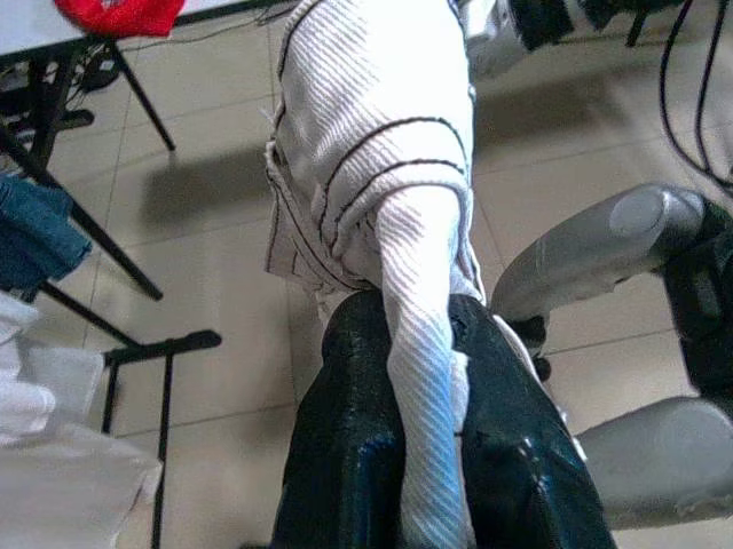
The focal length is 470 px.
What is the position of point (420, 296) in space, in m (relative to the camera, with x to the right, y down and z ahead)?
(0.006, 0.003, 0.061)

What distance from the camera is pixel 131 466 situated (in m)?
0.885

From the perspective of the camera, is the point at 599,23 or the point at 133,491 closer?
the point at 599,23

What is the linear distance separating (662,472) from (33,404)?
71.2 centimetres

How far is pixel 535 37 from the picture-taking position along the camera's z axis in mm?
353

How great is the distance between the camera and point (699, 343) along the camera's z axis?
1.414 feet

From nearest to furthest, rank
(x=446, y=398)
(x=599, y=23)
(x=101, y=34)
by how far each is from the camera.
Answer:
(x=446, y=398), (x=599, y=23), (x=101, y=34)

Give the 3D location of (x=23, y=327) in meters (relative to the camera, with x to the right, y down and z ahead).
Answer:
(-0.471, 0.067, 0.619)

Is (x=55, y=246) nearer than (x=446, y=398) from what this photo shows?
No

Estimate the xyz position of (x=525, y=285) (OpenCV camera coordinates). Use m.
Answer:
(0.212, 0.010, 0.646)

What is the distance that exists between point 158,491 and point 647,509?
960 mm

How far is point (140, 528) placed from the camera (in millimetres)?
964

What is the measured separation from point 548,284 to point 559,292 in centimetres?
1.9

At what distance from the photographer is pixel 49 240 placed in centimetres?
62.4

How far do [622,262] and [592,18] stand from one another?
27.0 cm

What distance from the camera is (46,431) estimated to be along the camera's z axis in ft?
2.217

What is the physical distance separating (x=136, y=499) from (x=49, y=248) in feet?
2.009

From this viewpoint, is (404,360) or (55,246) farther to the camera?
(55,246)

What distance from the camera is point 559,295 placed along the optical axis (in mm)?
620

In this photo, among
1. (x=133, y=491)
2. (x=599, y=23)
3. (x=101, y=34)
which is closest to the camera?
(x=599, y=23)

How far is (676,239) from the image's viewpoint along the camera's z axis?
1.533 feet

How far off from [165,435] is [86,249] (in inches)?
22.26

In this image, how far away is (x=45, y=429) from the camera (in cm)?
66.9
